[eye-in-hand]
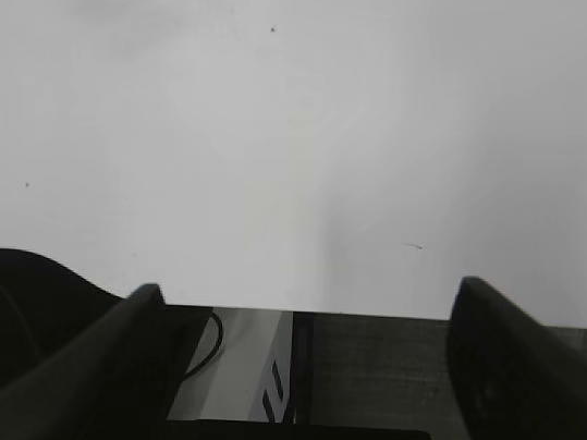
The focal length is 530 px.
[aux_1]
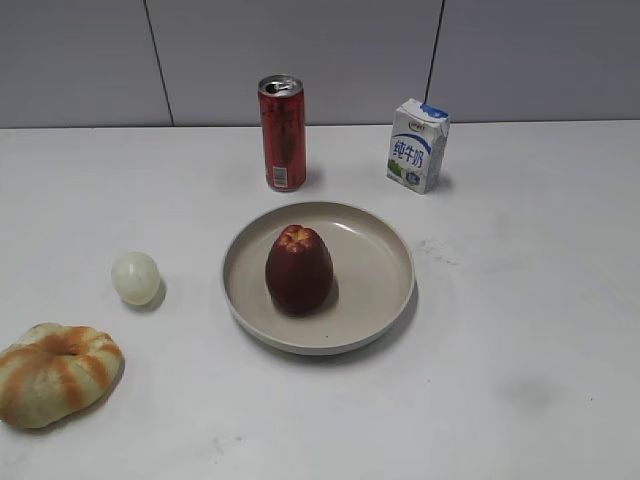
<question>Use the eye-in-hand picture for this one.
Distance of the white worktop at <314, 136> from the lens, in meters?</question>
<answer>0.232</answer>
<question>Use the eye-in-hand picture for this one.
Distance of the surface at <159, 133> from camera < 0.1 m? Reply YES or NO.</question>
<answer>NO</answer>
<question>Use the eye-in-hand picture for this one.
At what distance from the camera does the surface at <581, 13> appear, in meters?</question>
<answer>0.209</answer>
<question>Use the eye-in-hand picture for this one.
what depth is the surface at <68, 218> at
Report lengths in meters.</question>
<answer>0.252</answer>
